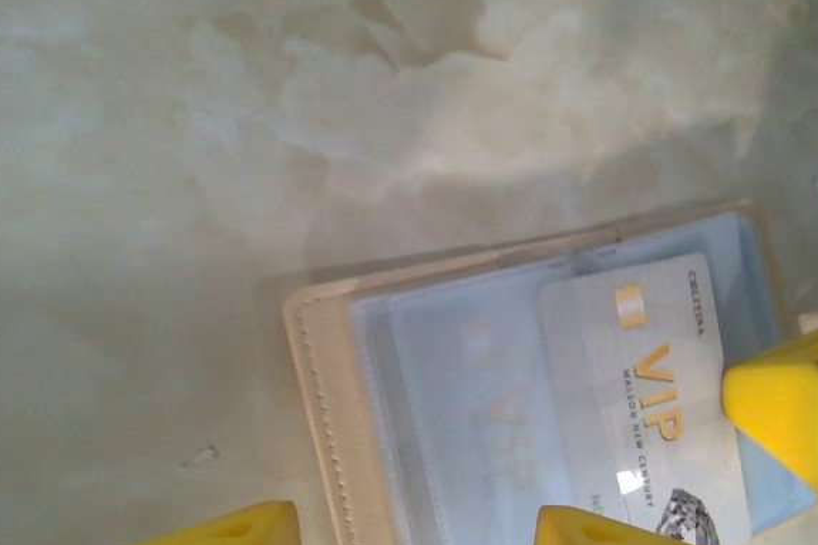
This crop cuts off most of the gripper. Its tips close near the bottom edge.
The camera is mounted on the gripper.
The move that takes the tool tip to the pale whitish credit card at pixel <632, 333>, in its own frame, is 6.0 cm right, 0.2 cm up and 7.1 cm forward.
